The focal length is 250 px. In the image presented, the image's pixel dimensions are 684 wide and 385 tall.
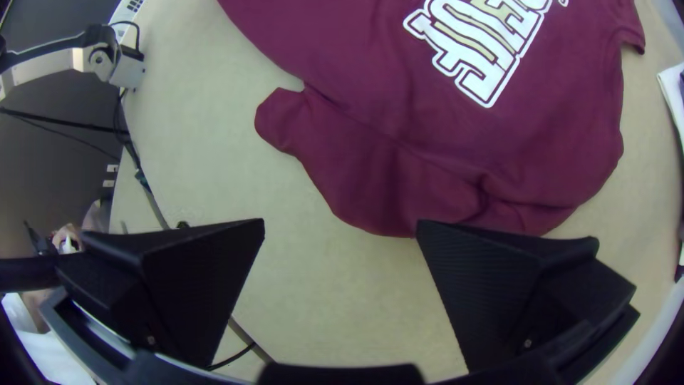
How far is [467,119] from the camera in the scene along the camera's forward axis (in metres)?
0.145

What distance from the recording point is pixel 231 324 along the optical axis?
0.706 ft

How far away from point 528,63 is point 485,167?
96mm

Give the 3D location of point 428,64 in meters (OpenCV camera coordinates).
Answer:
(0.063, -0.073, 0.162)

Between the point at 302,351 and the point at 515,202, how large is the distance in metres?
0.229

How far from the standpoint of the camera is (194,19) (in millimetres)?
261

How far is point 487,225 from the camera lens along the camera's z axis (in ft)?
0.453

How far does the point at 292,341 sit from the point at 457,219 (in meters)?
0.192

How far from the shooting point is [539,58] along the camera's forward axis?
133 mm

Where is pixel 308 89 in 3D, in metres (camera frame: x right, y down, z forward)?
(-0.026, -0.057, 0.183)

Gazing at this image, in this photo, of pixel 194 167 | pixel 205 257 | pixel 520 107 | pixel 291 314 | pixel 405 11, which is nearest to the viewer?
pixel 205 257

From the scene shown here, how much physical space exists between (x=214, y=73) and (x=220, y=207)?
0.146 metres

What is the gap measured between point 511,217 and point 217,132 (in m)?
0.264

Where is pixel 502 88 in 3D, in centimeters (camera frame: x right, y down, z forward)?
(11.5, -5.4, 14.2)

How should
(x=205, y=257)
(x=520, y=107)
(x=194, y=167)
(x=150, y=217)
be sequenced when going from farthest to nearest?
(x=150, y=217) → (x=194, y=167) → (x=520, y=107) → (x=205, y=257)

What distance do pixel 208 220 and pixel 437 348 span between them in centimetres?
25.2

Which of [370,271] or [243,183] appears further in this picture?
[243,183]

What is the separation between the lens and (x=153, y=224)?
10.42 inches

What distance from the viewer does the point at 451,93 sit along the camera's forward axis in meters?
0.153

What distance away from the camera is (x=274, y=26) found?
0.676 ft

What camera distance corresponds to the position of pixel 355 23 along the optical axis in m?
0.181

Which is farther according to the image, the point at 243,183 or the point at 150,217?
the point at 150,217
